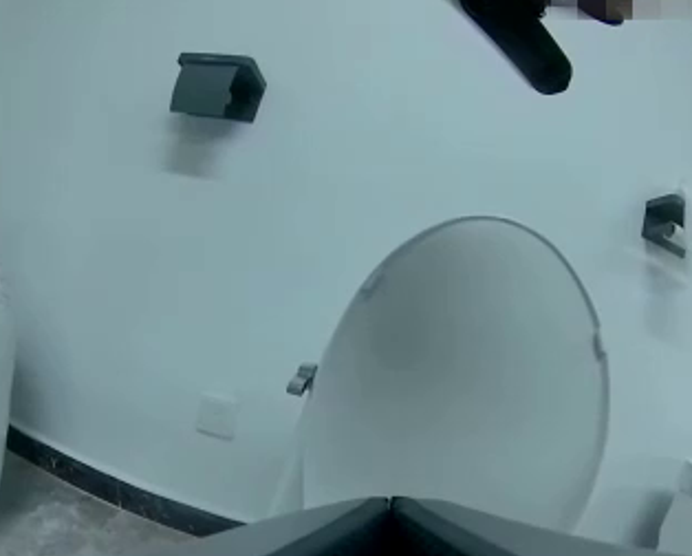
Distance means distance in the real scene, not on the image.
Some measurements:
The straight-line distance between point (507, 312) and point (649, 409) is 31.3 inches.
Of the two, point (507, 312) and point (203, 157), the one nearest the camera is point (507, 312).
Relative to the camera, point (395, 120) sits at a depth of 30.7 inches.
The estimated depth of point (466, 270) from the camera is 16.3 inches.
